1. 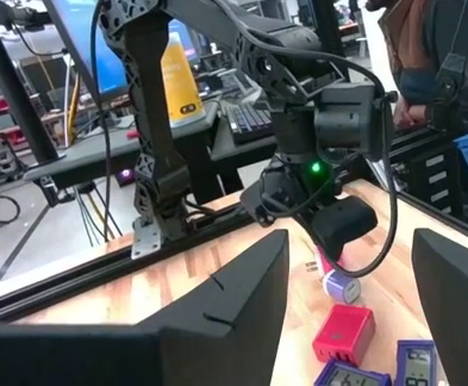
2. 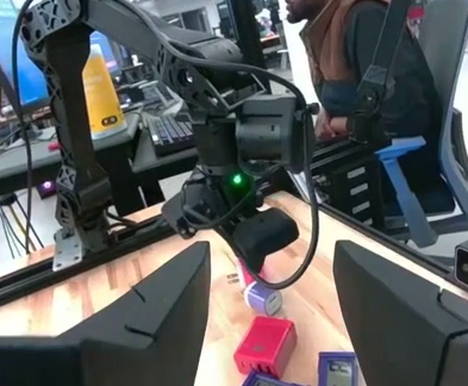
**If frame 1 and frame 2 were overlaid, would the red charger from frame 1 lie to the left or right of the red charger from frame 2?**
Right.

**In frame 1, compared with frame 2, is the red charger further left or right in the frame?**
Right.

